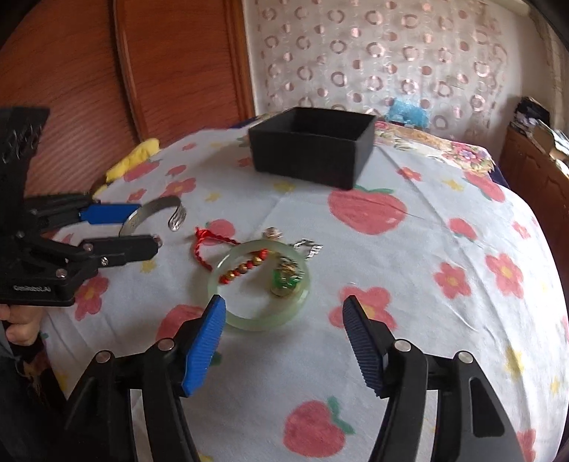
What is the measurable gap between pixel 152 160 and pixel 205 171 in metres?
0.18

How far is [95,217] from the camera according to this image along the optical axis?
0.14m

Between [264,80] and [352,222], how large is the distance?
7.689ft

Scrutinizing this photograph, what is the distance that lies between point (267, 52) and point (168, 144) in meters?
1.62

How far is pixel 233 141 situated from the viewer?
386 millimetres

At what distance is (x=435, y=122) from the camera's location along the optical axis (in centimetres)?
150.9

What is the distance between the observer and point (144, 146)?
0.56 metres

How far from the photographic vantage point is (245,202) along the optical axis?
23.5 centimetres

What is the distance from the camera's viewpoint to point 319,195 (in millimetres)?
233

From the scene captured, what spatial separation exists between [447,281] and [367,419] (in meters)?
0.12

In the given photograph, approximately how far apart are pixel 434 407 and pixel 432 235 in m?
0.15

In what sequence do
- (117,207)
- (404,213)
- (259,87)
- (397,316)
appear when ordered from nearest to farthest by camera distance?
(397,316)
(117,207)
(404,213)
(259,87)

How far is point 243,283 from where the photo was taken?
0.525 ft

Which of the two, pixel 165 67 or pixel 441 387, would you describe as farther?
pixel 165 67

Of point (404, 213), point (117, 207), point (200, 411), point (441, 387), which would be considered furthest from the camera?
point (404, 213)

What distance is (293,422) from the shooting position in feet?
0.29

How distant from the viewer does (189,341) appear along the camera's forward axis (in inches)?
2.96

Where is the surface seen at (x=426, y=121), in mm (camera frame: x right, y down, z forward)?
(1186, -941, 1498)

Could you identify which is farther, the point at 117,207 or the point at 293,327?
the point at 117,207

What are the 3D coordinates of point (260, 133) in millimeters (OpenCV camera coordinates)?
(-27, -110, 241)

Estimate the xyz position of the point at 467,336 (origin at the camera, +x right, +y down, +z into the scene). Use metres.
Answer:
(0.125, 0.070, 0.106)

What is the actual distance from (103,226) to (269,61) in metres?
2.28

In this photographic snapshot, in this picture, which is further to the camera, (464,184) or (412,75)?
(412,75)
